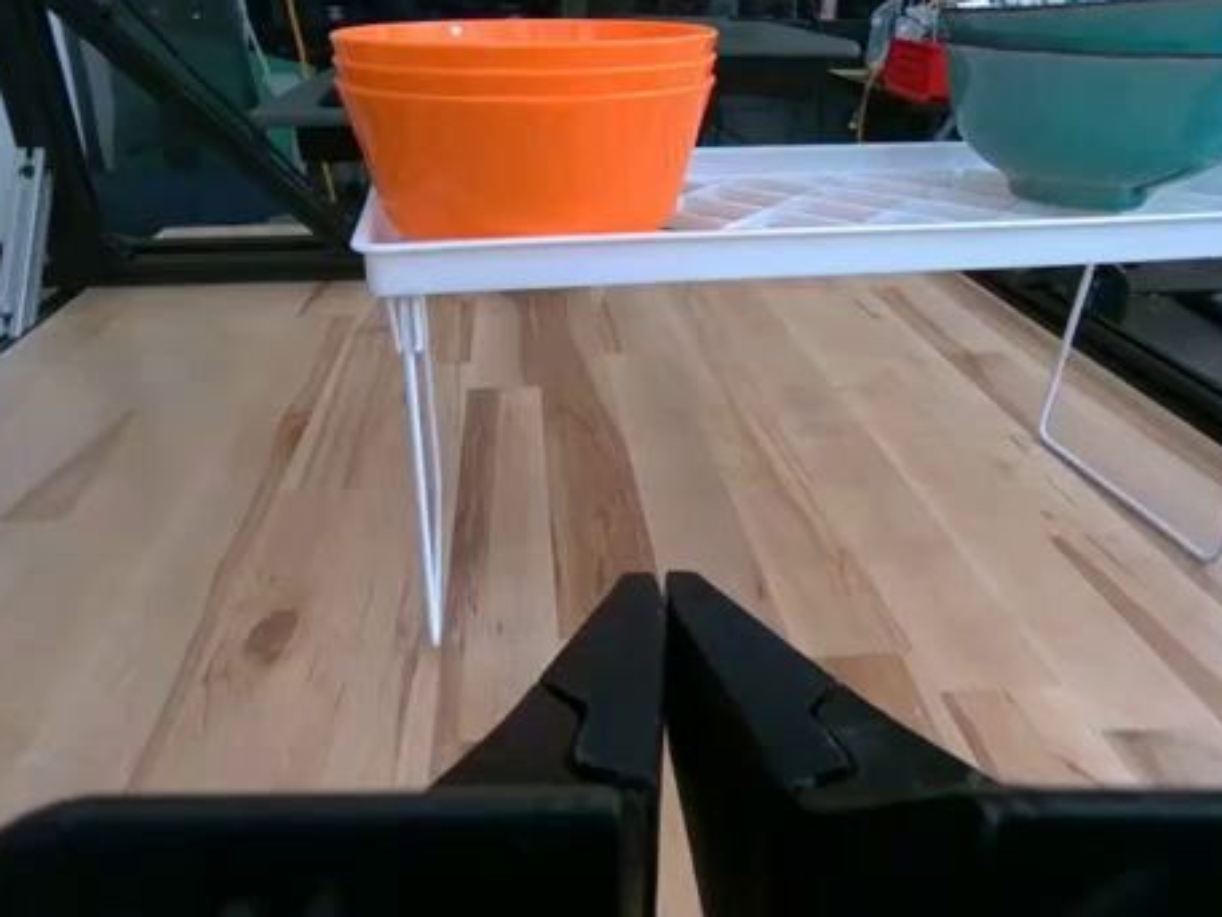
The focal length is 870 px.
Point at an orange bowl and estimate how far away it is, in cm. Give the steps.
Pixel: (490, 164)
Endpoints: (367, 159), (688, 159)
Size in pixels = 688 − 367 = 321 px
Physical size ≈ 10.3 cm
Distance from the camera = focal length × physical size / size in pixels = 870 × 10.3 / 321 = 27.9 cm
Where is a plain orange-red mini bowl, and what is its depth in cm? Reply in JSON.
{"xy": [602, 81], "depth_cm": 25.1}
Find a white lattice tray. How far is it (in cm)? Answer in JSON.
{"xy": [792, 233], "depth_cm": 26.7}
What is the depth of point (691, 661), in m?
0.082
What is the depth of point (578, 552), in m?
0.381
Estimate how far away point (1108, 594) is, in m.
0.354
